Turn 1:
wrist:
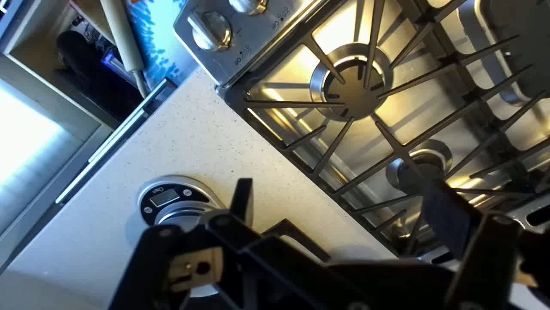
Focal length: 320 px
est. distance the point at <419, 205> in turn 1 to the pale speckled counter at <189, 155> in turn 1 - 46 cm
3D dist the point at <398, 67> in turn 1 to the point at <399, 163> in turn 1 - 18 cm
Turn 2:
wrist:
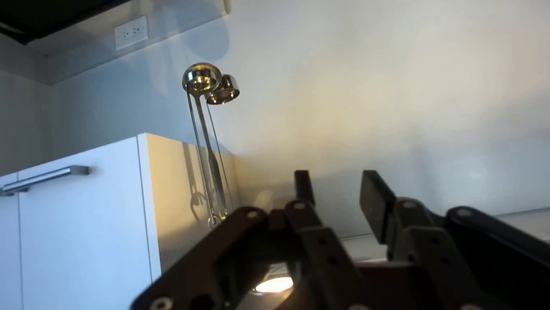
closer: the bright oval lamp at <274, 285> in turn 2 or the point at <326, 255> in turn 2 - The point at <326, 255> in turn 2
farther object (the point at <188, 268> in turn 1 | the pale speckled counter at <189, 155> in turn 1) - The pale speckled counter at <189, 155> in turn 1
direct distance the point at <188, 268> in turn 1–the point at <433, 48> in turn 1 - 49 cm
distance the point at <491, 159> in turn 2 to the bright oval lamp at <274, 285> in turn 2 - 57 cm
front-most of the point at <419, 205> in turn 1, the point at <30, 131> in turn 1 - The point at <419, 205> in turn 1
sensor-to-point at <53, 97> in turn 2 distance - 110 cm
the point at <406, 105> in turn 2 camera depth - 73 cm
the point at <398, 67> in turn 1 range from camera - 51 cm
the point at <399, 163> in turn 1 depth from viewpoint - 58 cm
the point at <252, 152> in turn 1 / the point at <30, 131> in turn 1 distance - 107 cm
